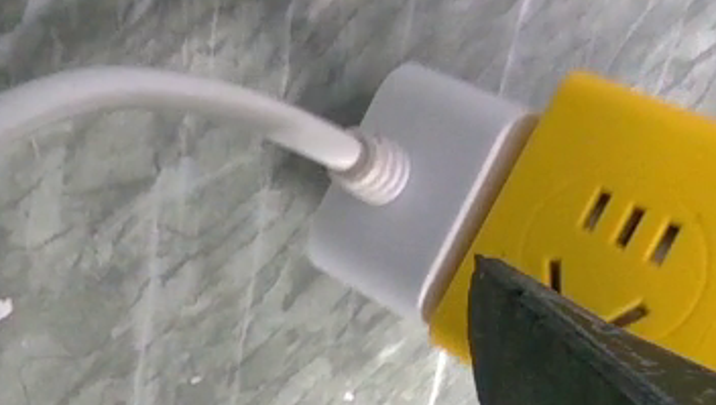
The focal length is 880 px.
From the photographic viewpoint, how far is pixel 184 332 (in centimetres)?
21.0

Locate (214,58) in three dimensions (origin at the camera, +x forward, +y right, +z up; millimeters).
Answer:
(180, -30, 30)

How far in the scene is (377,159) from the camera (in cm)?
17.3

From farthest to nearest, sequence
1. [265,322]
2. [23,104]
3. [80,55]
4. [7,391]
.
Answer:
[265,322]
[7,391]
[80,55]
[23,104]

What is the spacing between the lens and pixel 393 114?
18.1cm

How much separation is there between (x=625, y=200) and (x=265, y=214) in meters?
0.085

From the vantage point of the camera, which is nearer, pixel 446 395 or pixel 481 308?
pixel 481 308

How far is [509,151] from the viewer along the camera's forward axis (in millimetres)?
171

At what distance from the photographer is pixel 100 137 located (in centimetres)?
17.1

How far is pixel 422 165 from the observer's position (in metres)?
0.175

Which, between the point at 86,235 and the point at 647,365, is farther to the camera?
the point at 86,235

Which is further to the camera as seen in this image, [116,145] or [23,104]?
[116,145]

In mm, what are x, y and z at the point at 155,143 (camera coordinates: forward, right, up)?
(180, -43, 12)

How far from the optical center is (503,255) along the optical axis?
165 millimetres

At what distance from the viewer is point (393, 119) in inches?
7.10

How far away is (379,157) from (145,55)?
50 mm

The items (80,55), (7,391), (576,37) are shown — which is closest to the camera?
(80,55)

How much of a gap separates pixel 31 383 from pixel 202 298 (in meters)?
0.044

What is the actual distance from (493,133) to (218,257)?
0.240ft

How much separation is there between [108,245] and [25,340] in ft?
0.088

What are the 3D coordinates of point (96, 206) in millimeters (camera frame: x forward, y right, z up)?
(178, -54, -1)

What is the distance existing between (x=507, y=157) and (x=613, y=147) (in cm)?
1.9

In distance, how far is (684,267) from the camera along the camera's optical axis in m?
0.151
